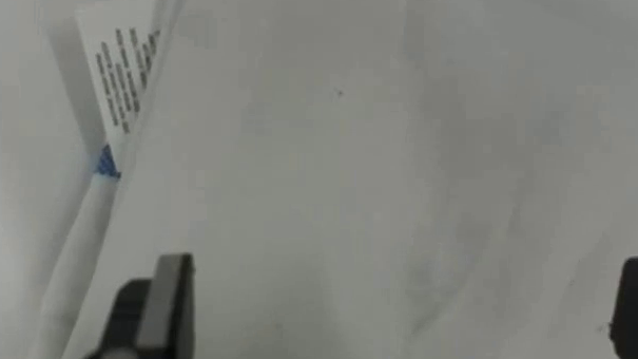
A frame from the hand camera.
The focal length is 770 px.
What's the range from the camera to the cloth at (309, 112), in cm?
24.5 cm
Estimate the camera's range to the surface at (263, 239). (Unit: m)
0.253 m
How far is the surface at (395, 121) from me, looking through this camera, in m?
0.249 m
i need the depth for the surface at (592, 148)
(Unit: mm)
260 mm
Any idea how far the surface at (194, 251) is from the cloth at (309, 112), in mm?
59 mm
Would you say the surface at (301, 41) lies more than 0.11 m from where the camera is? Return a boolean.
true
